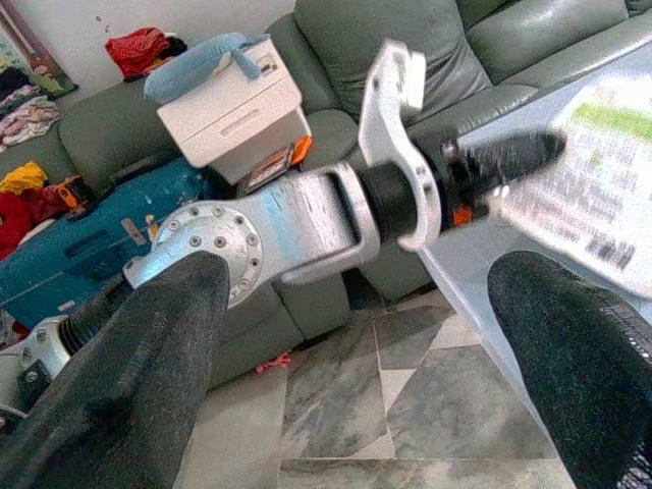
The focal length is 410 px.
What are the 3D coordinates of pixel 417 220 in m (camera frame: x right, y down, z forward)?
(0.051, -0.012, 0.229)

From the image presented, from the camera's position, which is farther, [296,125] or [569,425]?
[296,125]

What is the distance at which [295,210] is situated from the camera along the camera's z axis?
222 millimetres

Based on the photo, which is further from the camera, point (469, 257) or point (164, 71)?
point (164, 71)

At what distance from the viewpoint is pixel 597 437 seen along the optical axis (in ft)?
0.215

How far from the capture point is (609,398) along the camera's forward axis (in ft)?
0.204

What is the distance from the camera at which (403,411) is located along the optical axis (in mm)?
933

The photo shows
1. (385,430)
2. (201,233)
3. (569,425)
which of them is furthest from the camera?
(385,430)

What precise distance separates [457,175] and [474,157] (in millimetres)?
15

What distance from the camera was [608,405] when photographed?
0.063 m

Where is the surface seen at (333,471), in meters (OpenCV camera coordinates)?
(0.020, 0.504, 0.909)

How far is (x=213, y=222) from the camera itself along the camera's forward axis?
214 mm

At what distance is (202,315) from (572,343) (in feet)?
0.223

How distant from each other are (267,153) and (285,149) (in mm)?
55

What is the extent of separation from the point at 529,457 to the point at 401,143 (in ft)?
2.660

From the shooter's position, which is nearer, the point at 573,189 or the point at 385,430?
the point at 573,189

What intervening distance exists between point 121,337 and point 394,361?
1024mm

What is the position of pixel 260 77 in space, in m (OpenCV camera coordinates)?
(-0.163, -0.418, 1.046)

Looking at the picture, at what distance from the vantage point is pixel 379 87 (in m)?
0.239

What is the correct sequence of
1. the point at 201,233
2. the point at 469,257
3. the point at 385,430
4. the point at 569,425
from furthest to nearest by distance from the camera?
the point at 385,430
the point at 469,257
the point at 201,233
the point at 569,425

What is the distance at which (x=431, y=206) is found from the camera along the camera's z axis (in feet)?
0.723

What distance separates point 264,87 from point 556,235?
3.090 ft

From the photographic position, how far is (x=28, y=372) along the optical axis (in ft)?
0.875
